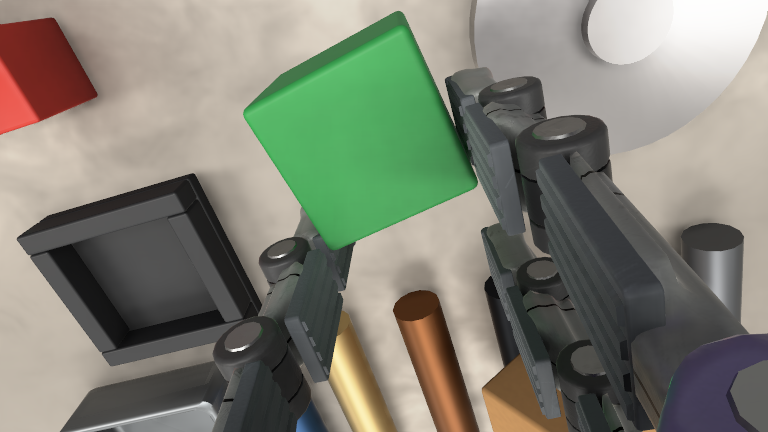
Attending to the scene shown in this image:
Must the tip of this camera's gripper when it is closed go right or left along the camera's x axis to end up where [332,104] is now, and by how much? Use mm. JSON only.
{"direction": "left", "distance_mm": 20}

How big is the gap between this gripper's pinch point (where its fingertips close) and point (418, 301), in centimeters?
22.6

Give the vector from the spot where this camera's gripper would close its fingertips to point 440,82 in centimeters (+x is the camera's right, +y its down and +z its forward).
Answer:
(2.8, -8.9, 15.7)

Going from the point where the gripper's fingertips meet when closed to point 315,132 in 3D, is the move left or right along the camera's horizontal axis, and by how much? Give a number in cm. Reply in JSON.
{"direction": "left", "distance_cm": 2.5}

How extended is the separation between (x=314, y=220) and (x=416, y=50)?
0.167 feet

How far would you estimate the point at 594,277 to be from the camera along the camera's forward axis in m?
0.053

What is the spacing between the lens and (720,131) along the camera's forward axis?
0.315 meters

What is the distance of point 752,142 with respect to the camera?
318 mm

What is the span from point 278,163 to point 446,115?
0.143 feet

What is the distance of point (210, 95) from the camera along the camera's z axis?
311mm

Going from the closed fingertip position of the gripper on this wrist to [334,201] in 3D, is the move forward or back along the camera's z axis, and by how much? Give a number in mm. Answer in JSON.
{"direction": "back", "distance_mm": 20}

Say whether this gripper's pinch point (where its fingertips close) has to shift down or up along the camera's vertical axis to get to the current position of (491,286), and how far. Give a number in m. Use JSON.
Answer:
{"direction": "down", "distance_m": 0.047}

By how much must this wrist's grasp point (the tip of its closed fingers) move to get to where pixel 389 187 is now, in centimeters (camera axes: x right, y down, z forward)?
(-0.6, -1.2, -2.2)

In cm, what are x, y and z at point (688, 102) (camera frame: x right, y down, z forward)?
(18.1, -6.8, 28.7)

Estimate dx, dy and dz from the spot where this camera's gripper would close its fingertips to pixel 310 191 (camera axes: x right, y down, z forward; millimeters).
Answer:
(-27, -11, -21)

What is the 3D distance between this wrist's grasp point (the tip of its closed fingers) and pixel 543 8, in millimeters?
184

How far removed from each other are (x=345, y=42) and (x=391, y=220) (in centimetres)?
5.3

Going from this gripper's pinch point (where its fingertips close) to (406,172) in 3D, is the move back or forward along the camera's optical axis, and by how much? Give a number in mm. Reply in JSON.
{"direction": "back", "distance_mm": 24}

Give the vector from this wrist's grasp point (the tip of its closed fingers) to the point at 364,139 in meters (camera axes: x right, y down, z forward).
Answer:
(-0.013, -0.023, -0.028)

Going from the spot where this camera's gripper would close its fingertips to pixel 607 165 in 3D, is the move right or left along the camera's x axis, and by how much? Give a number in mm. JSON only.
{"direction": "right", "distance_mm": 29}
